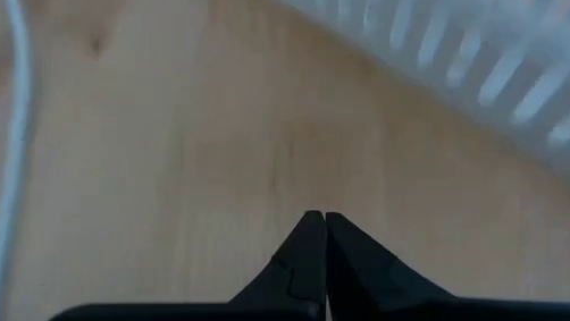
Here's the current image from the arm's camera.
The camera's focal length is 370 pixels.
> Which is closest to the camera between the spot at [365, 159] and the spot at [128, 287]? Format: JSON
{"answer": "spot at [128, 287]"}
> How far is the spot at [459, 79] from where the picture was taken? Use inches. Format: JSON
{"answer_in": 5.5}
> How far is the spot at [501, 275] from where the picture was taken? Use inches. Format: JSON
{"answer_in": 4.9}
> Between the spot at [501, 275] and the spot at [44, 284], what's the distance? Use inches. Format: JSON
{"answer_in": 6.1}
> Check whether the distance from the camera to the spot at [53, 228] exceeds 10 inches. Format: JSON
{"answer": false}
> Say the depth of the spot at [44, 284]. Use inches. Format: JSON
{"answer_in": 4.9}
